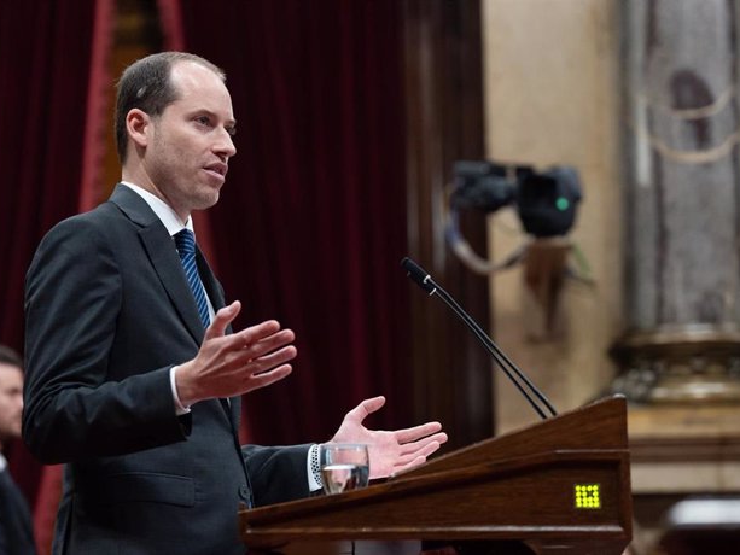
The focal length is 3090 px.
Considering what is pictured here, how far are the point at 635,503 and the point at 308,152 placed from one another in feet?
8.78

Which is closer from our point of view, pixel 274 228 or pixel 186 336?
pixel 186 336

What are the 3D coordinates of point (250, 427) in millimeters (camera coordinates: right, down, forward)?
(-476, 599, 12314)

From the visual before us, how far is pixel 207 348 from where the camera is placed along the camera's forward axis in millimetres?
4024

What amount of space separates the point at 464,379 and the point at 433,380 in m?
0.12

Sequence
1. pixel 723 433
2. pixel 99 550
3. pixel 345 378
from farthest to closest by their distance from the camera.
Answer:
pixel 345 378
pixel 723 433
pixel 99 550

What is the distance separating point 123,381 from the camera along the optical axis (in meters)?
4.28

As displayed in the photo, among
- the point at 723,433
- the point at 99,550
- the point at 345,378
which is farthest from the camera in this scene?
the point at 345,378

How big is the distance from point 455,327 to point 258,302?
2.61 ft

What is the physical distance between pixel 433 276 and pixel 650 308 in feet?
4.61

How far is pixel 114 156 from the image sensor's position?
45.0 feet

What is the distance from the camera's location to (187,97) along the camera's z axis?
4911mm

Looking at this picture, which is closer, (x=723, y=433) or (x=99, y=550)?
(x=99, y=550)

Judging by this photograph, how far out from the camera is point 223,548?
449cm

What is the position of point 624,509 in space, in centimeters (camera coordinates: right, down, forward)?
(34, 31, 409)

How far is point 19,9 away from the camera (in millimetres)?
12746

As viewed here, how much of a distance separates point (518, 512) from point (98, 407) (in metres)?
0.60

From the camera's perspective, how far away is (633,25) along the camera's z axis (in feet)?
36.4

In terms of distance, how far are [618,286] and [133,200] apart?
692 centimetres

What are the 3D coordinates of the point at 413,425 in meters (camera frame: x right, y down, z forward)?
(0.17, 0.59, 12.27)

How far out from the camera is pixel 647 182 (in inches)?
429

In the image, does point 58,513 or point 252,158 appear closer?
point 58,513

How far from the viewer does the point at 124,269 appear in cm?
459
